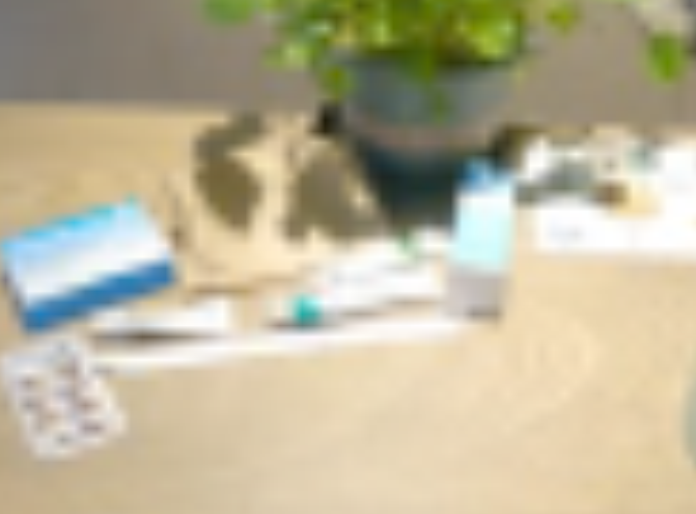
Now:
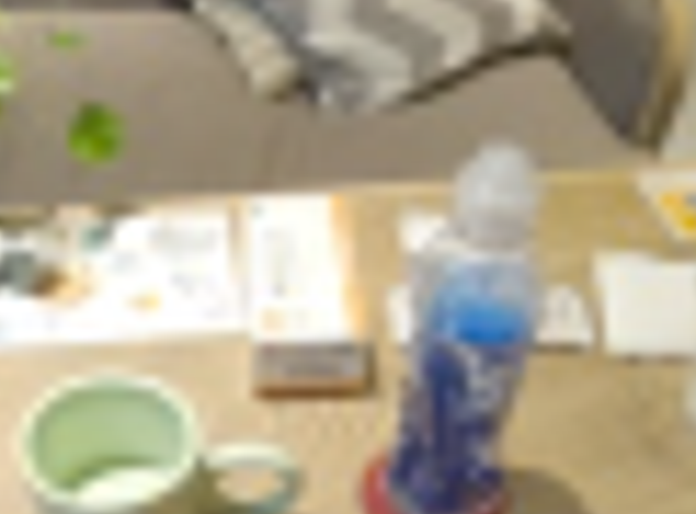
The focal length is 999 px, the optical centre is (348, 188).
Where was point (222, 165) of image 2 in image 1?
[642, 112]
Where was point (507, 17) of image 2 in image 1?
out of view
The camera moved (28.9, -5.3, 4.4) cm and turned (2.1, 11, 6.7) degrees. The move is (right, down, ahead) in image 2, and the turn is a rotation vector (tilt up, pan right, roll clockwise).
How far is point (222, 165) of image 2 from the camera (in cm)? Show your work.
Match in image 1: (642, 112)
Lens distortion: too large to triangulate
Depth ≈ 128.1 cm
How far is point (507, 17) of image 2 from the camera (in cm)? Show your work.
Match in image 1: out of view, so can't triangulate
Depth ≈ 151.2 cm
